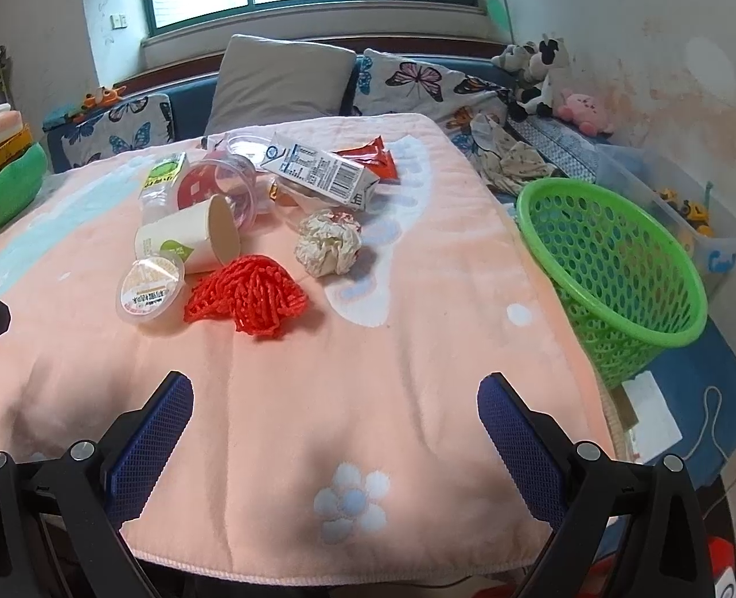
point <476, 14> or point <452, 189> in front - Point <452, 189>
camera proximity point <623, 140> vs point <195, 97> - Point <623, 140>
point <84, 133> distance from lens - 101 cm
